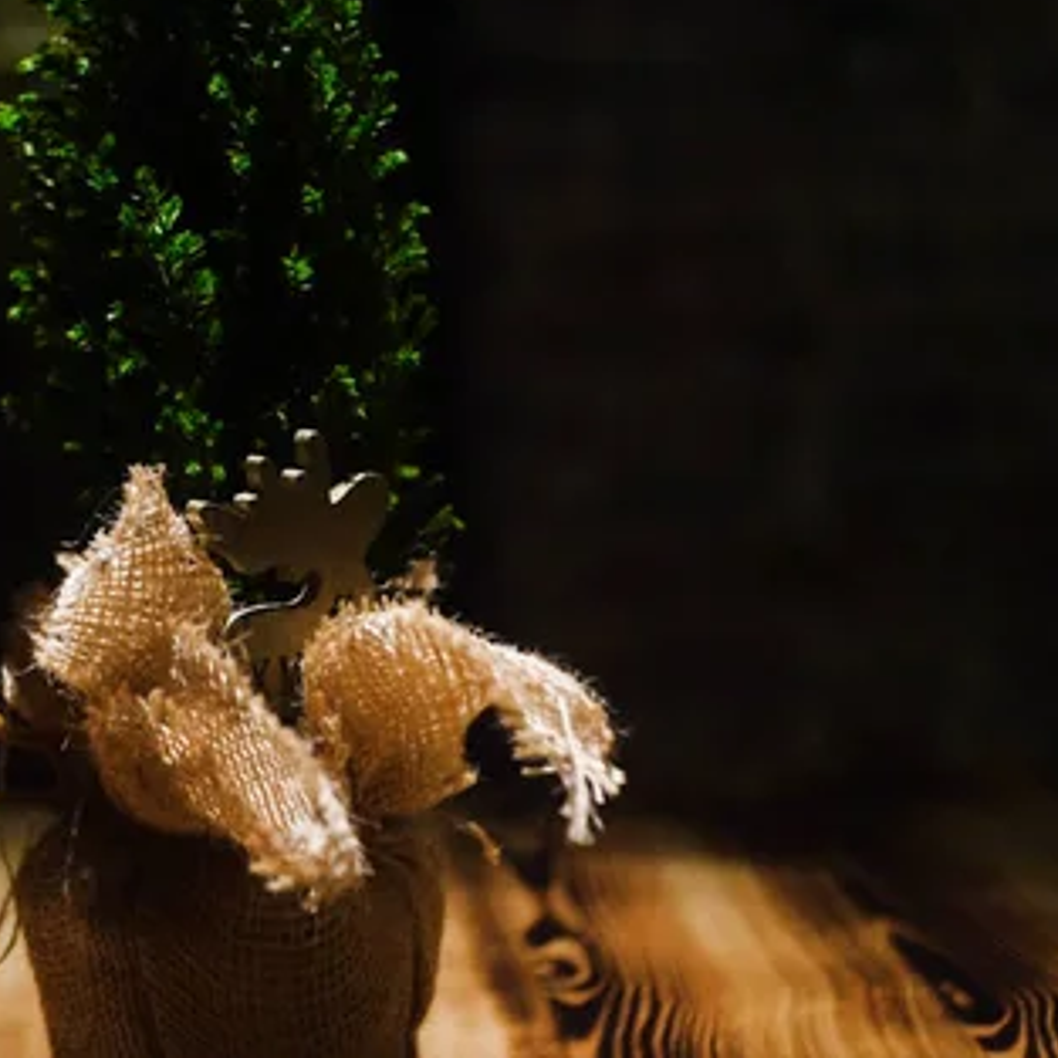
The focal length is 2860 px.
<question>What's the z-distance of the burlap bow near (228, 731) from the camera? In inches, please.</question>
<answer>25.6 in from the camera.</answer>
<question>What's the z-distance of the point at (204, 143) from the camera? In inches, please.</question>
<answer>28.5 in from the camera.</answer>
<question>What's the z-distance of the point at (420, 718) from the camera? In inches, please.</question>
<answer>26.3 in from the camera.</answer>
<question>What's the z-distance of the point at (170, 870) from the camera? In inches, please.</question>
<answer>26.7 in from the camera.</answer>
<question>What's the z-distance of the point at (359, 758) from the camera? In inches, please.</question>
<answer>26.8 in from the camera.</answer>
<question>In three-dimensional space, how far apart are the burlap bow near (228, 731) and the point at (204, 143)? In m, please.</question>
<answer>Close to 0.161 m.</answer>
